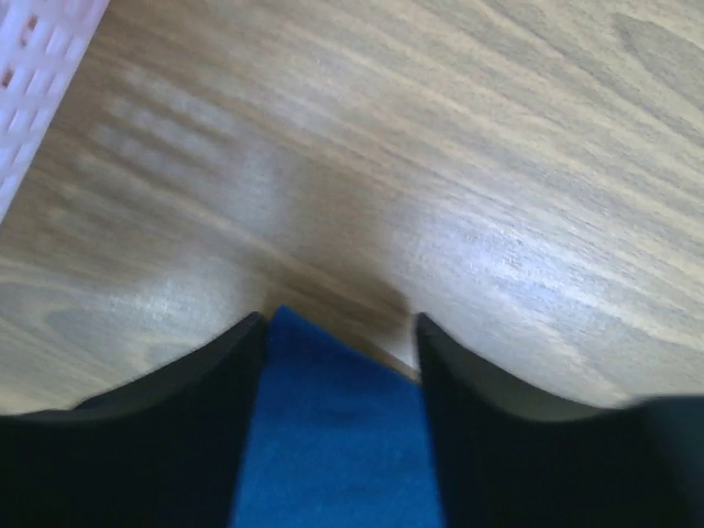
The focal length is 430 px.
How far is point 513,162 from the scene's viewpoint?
0.148 metres

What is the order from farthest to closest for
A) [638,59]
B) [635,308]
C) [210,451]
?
[635,308] → [638,59] → [210,451]

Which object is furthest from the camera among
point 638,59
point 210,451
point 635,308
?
point 635,308

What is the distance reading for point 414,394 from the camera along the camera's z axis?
0.163 metres

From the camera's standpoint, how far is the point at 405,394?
16.2 cm

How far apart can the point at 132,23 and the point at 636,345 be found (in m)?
0.210

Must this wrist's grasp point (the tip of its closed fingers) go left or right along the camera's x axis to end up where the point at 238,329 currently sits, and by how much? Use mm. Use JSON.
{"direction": "left", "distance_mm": 28}

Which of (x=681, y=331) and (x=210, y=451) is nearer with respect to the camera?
(x=210, y=451)

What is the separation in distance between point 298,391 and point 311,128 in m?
0.093

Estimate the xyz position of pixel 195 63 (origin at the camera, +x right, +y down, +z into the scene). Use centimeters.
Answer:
(-5.0, -6.5, 13.4)

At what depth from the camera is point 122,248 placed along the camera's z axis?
0.476 feet

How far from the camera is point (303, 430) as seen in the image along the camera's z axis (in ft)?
0.527

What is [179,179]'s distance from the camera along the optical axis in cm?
14.1

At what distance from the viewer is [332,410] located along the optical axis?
16.0 centimetres

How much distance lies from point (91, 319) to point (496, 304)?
14.5 centimetres

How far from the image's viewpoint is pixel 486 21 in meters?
0.137

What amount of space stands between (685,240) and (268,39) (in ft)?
0.539

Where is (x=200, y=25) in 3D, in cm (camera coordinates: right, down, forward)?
(-4.8, -7.5, 13.2)

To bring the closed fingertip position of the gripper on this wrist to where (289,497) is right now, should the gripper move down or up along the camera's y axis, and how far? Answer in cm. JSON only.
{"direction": "down", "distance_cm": 7.0}

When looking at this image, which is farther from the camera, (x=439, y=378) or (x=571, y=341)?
(x=571, y=341)

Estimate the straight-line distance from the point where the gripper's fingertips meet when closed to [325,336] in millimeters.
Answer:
10

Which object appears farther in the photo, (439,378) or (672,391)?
(672,391)

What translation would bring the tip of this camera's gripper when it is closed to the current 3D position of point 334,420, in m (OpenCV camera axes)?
(-0.001, 0.038, 0.012)

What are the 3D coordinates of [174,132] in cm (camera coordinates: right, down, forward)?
(-5.8, -4.4, 13.8)

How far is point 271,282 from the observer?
151mm

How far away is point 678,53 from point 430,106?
0.086 m
